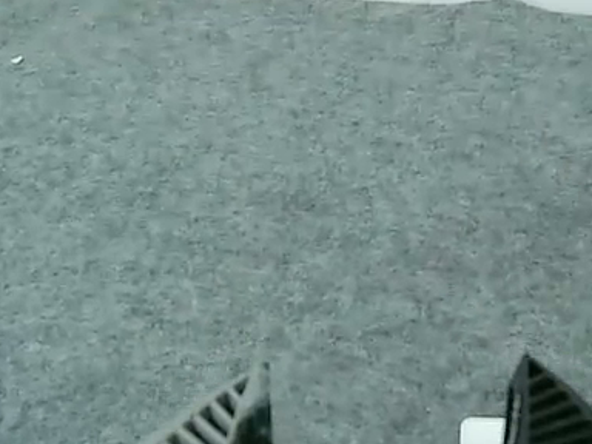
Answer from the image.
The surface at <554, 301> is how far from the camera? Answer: about 26.9 cm
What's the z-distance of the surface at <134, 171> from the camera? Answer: about 36.7 cm
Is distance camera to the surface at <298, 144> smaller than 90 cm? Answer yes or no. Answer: yes
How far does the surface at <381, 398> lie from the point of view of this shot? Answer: about 25.2 cm
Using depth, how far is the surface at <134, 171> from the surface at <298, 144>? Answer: about 8.5 cm
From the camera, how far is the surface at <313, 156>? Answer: about 35.1 cm
